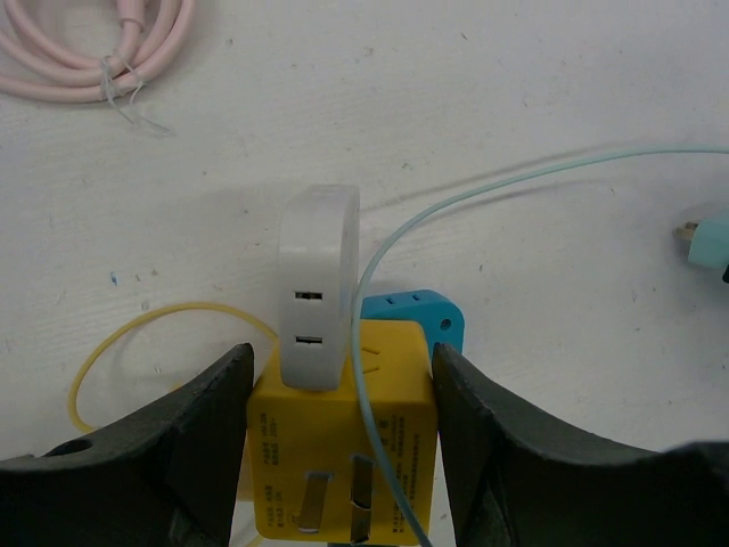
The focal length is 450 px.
From the camera's spot, on which side of the teal plug at column 707, row 236 should I tell someone to look for the white adapter at column 320, row 225, left or right? Return JSON.
Answer: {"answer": "left"}
If a crop mistakenly cut the teal plug at column 707, row 236 out of the photo, which half was removed, left or right? Return JSON.
Answer: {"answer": "right"}
